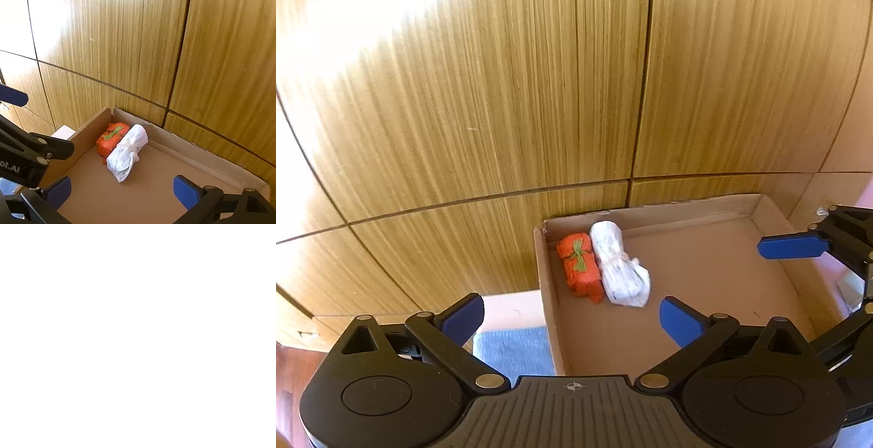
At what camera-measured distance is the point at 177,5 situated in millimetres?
205

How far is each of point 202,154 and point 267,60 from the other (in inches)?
7.80

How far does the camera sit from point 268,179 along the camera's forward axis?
26.6 cm

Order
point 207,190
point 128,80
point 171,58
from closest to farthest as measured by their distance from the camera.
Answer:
point 207,190, point 171,58, point 128,80

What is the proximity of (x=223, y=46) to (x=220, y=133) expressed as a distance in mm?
138

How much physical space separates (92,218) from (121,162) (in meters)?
0.102

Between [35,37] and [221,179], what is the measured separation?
1.610ft

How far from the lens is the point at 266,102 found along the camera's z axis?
0.212 metres

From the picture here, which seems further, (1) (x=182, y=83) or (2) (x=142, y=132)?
(2) (x=142, y=132)

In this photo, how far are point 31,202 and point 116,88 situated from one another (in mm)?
283

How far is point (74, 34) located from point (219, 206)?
1.092 ft

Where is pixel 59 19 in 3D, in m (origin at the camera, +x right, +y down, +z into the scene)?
(-0.141, -0.180, 0.294)

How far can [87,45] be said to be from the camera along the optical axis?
0.999 ft

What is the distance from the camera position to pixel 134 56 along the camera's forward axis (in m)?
0.279

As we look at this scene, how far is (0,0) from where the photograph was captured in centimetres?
31.5

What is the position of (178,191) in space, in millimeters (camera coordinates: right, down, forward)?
(29, 54, 116)

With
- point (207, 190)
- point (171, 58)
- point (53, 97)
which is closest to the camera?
point (207, 190)

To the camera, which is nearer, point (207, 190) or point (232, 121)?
point (207, 190)

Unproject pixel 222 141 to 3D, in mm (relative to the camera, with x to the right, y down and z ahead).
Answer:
(143, 45, 285)

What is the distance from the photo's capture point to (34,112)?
0.549m

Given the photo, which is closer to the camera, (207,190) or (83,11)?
(207,190)

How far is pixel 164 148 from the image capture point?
1.119ft

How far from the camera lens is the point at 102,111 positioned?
0.353m
